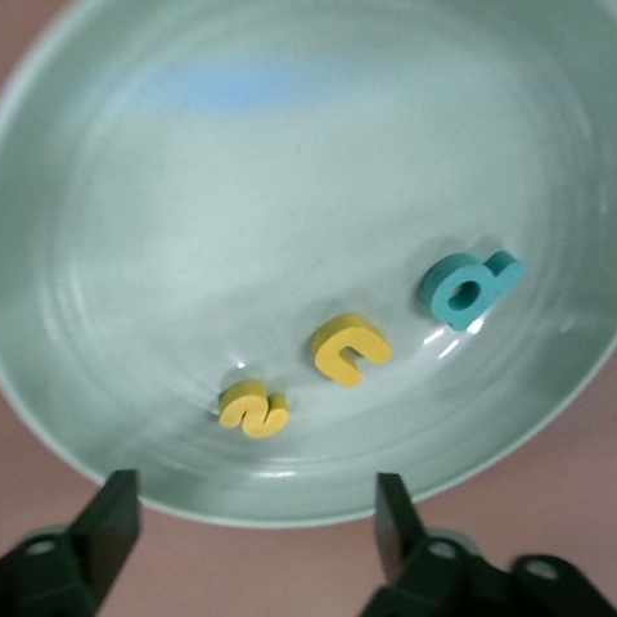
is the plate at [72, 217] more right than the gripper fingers no
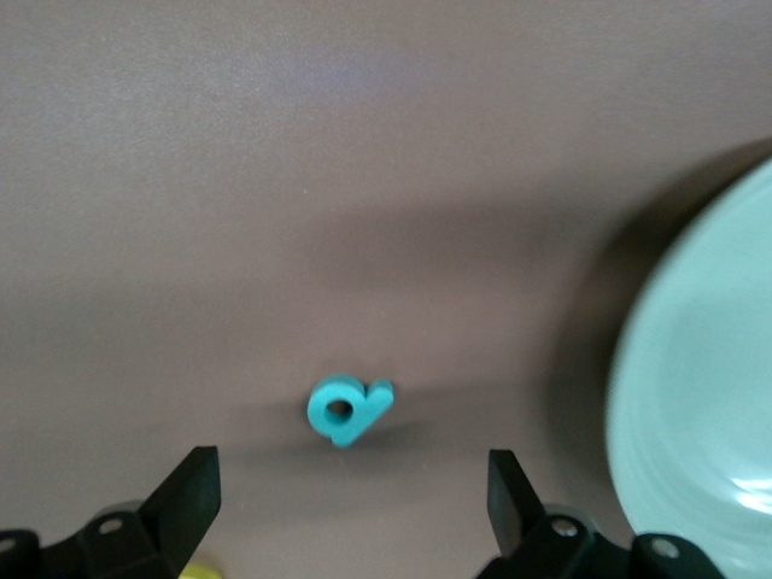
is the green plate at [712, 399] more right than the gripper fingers yes
